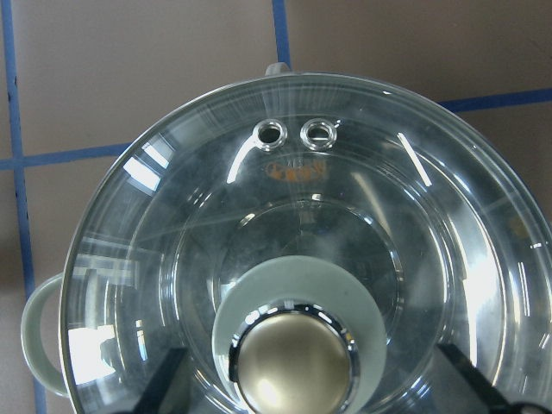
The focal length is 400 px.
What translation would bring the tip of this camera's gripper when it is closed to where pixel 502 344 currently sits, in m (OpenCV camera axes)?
(0.096, 0.008, 0.032)

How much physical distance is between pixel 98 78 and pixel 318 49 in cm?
19.1

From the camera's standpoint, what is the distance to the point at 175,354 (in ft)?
0.450

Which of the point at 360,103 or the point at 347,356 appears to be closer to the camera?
the point at 347,356

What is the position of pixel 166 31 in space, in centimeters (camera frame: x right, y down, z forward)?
(-9.9, -14.8, 34.0)

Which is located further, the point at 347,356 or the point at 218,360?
the point at 218,360

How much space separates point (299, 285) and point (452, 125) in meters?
0.102

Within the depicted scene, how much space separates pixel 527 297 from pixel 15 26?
1.452 ft

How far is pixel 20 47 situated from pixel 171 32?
0.462 feet

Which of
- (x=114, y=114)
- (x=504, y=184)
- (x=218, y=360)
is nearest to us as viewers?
(x=218, y=360)

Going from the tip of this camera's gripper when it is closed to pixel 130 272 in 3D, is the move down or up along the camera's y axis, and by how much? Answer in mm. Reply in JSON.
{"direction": "up", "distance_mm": 24}

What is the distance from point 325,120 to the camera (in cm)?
19.9

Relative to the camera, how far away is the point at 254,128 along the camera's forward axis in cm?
20.3

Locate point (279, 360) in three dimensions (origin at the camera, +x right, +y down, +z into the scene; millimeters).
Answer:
(-1, 51, 132)

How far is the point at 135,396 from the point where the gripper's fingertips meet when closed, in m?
0.107

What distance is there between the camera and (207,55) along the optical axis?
13.22 inches

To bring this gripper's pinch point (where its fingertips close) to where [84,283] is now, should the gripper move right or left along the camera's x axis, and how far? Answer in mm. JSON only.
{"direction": "left", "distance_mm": 110}

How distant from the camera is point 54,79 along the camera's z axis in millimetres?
350

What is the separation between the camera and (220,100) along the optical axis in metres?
0.197

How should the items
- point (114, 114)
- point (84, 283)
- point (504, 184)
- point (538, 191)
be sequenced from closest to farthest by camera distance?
point (504, 184)
point (84, 283)
point (538, 191)
point (114, 114)

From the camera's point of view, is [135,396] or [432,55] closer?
[135,396]

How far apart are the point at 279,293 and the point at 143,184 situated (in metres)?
0.099

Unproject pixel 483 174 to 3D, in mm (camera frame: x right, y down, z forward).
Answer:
(92, -14, 182)

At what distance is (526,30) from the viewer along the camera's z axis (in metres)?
0.309

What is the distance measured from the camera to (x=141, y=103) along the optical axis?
341mm

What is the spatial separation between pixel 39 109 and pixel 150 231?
22.5 centimetres

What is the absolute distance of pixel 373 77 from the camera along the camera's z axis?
320 mm
